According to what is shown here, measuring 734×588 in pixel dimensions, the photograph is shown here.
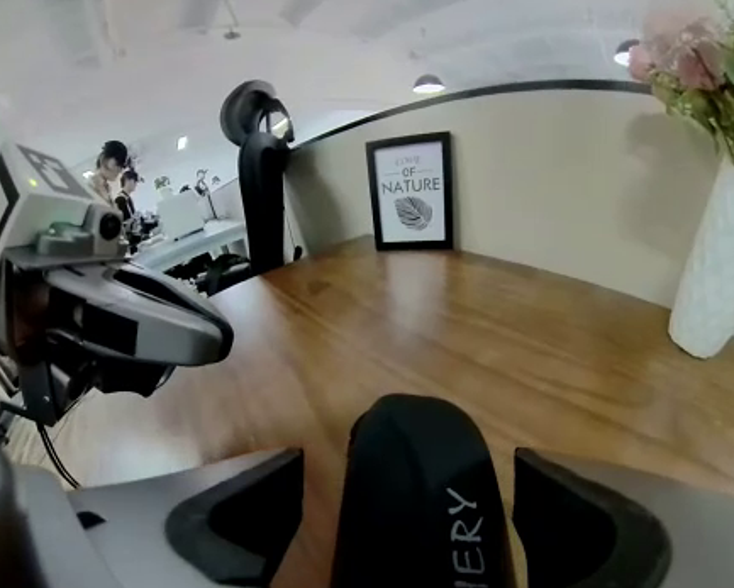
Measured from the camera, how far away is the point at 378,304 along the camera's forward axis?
31.6 centimetres

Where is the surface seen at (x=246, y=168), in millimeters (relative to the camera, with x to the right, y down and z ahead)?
(-232, -240, 460)

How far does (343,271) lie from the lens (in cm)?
44.1

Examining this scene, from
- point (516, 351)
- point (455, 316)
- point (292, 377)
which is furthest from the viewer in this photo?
point (455, 316)

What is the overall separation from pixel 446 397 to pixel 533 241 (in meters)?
0.292

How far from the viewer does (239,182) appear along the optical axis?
469 millimetres

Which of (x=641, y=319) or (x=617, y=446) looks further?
(x=641, y=319)

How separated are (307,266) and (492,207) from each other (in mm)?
349

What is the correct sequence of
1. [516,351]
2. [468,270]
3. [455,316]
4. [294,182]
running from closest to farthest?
1. [516,351]
2. [455,316]
3. [468,270]
4. [294,182]

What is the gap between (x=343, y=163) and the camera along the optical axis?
0.630 m

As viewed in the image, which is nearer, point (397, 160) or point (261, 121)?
point (397, 160)

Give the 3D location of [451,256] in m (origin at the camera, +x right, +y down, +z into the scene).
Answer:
(0.142, -0.065, 0.418)

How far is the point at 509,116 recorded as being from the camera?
11.92 inches

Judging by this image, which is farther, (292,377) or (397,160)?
(397,160)

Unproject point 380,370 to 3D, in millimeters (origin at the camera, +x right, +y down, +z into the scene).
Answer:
(11, 65, 211)

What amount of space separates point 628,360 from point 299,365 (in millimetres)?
305

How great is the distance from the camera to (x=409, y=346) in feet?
0.763

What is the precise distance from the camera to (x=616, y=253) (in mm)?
238

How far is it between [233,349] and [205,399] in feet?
0.252

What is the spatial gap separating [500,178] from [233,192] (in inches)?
64.77

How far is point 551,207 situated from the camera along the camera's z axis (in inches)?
11.68

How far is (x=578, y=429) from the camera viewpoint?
117 mm

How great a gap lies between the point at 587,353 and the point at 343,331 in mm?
243
